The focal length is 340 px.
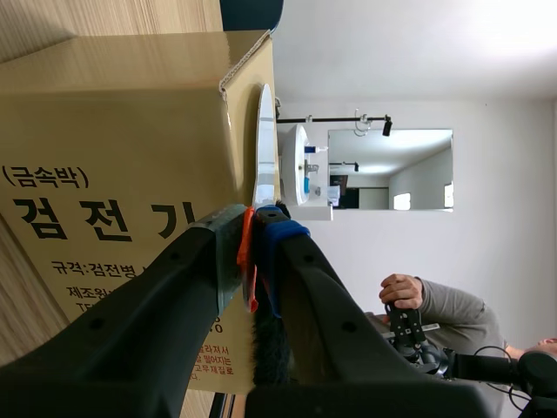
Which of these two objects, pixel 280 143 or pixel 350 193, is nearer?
pixel 280 143

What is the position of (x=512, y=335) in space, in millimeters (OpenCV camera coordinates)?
(1615, 908, 2369)

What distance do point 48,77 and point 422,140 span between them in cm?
279.7

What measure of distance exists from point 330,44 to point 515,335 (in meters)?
2.32

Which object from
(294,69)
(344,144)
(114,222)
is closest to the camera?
(114,222)

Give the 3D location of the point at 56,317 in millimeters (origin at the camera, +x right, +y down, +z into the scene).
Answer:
(-114, 55, 168)

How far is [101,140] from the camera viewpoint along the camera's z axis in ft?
0.36

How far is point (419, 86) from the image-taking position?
2.26 metres

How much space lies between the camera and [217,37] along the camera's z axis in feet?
0.53

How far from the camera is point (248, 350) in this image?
16.2 centimetres

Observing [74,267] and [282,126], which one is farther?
[282,126]

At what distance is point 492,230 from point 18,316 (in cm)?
277.2

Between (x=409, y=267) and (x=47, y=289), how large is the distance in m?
2.58

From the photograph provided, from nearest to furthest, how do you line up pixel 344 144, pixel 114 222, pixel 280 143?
pixel 114 222
pixel 280 143
pixel 344 144

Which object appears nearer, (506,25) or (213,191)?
(213,191)

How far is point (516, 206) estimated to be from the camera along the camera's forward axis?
7.808ft

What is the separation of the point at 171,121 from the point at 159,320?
0.06m

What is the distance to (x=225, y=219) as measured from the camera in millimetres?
96

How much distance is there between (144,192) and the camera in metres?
0.12

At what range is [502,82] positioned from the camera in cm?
214.1

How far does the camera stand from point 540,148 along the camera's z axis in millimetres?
2363

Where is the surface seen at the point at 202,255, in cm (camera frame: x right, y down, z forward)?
(-2.0, 1.2, 8.2)

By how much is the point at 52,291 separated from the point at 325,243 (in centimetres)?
247.6
